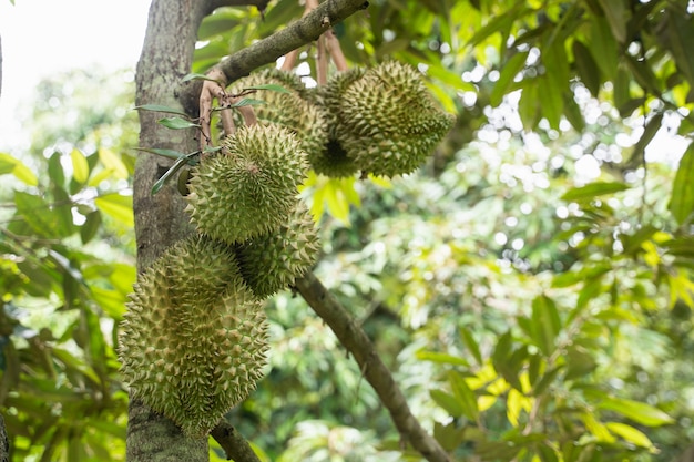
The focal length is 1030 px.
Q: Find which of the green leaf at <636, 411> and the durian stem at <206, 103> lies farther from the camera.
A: The green leaf.
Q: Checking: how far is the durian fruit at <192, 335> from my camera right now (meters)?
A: Roughly 1.16m.
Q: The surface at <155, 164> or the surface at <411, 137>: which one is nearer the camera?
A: The surface at <155, 164>.
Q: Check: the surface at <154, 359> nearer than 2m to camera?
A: Yes.
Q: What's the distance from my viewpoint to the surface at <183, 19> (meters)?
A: Roughly 1.33m.
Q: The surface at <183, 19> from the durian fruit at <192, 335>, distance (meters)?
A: Roughly 0.42m.
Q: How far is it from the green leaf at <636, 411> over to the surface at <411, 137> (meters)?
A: Roughly 0.82m.
